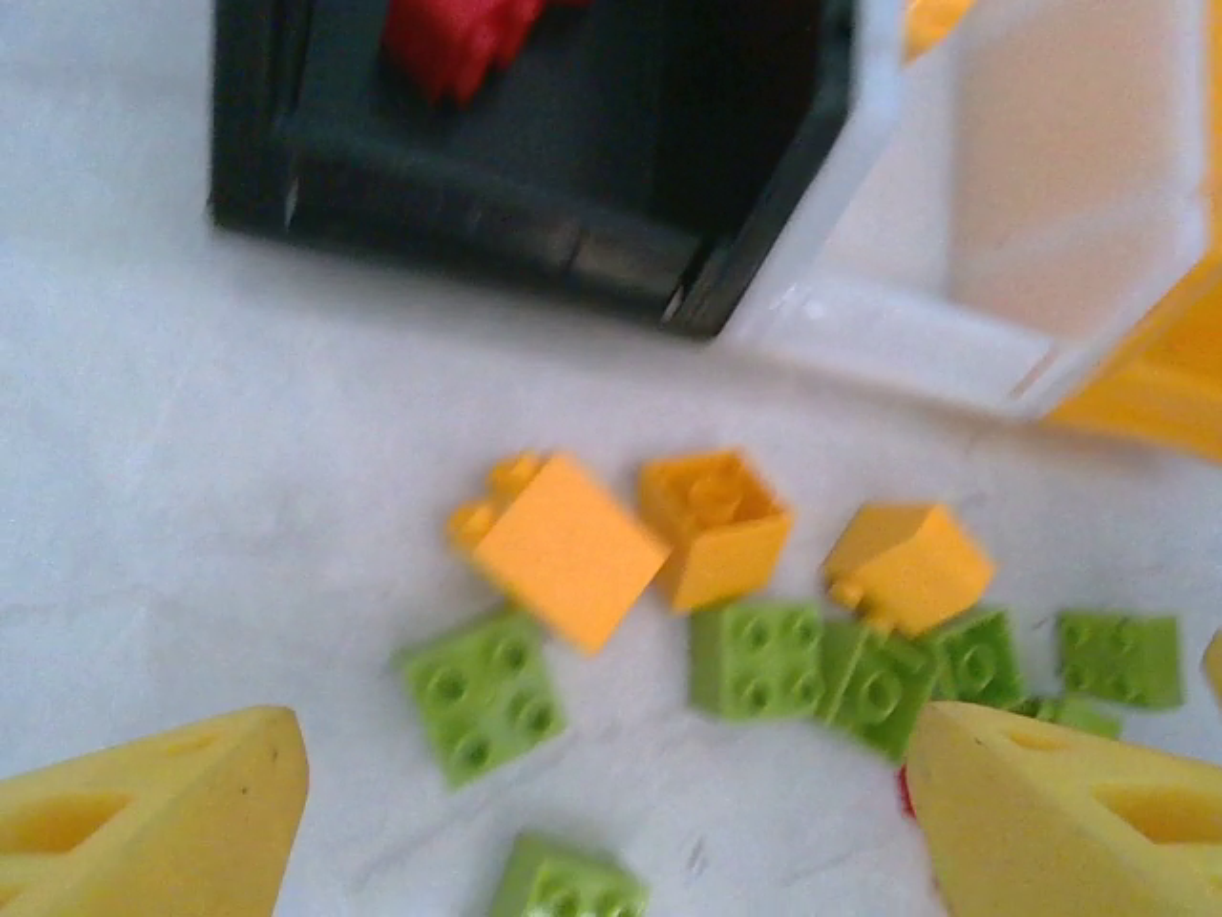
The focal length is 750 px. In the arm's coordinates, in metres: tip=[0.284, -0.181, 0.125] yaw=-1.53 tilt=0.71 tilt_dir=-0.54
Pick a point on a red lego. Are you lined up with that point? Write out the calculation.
Red lego: at (447, 42)
Going straight down, the gripper lands at: (439, 658)
Gap right in the image ≈ -0.004 m
Gap up in the image ≈ 0.144 m
Image right, in the arm's axes = (cos(yaw), sin(yaw)) = (cos(-1.53), sin(-1.53)) = (0.041, -0.999)
Image up, in the arm's axes = (-sin(yaw), cos(yaw)) = (0.999, 0.041)
Move = gap right × image right + gap up × image up = -0.004 × (0.041, -0.999) + 0.144 × (0.999, 0.041) = (0.144, 0.010) m
Goal = tip + move = (0.284, -0.181) + (0.144, 0.010) = (0.428, -0.171) m
Length of the move = √(0.144² + 0.010²) = 0.144 m
Lined up (within 0.02 m)? 0.144 ≥ 0.02, so no
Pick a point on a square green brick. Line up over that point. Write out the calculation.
Square green brick: at (478, 682)
Going straight down, the gripper lands at: (439, 658)
Gap right in the image ≈ 0.009 m
Gap up in the image ≈ -0.006 m
Image right, in the arm's axes = (cos(yaw), sin(yaw)) = (cos(-1.53), sin(-1.53)) = (0.041, -0.999)
Image up, in the arm's axes = (-sin(yaw), cos(yaw)) = (0.999, 0.041)
Move = gap right × image right + gap up × image up = 0.009 × (0.041, -0.999) + (-0.006) × (0.999, 0.041) = (-0.006, -0.009) m
Goal = tip + move = (0.284, -0.181) + (-0.006, -0.009) = (0.278, -0.190) m
Length of the move = √((-0.006)² + (-0.009)²) = 0.011 m
Lined up before the move (within 0.02 m)? 0.011 < 0.02, so yes
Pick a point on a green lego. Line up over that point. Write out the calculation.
Green lego: at (554, 879)
Going straight down, the gripper lands at: (439, 658)
Gap right in the image ≈ 0.029 m
Gap up in the image ≈ -0.054 m
Image right, in the arm's axes = (cos(yaw), sin(yaw)) = (cos(-1.53), sin(-1.53)) = (0.041, -0.999)
Image up, in the arm's axes = (-sin(yaw), cos(yaw)) = (0.999, 0.041)
Move = gap right × image right + gap up × image up = 0.029 × (0.041, -0.999) + (-0.054) × (0.999, 0.041) = (-0.053, -0.031) m
Goal = tip + move = (0.284, -0.181) + (-0.053, -0.031) = (0.231, -0.212) m
Length of the move = √((-0.053)² + (-0.031)²) = 0.061 m
Lined up before the move (within 0.02 m)? 0.061 ≥ 0.02, so no
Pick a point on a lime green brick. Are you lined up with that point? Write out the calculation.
Lime green brick: at (974, 650)
Going straight down, the gripper lands at: (439, 658)
Gap right in the image ≈ 0.166 m
Gap up in the image ≈ -0.007 m
Image right, in the arm's axes = (cos(yaw), sin(yaw)) = (cos(-1.53), sin(-1.53)) = (0.041, -0.999)
Image up, in the arm's axes = (-sin(yaw), cos(yaw)) = (0.999, 0.041)
Move = gap right × image right + gap up × image up = 0.166 × (0.041, -0.999) + (-0.007) × (0.999, 0.041) = (0.000, -0.166) m
Goal = tip + move = (0.284, -0.181) + (0.000, -0.166) = (0.284, -0.347) m
Length of the move = √(0.000² + (-0.166)²) = 0.166 m
Lined up (within 0.02 m)? 0.166 ≥ 0.02, so no
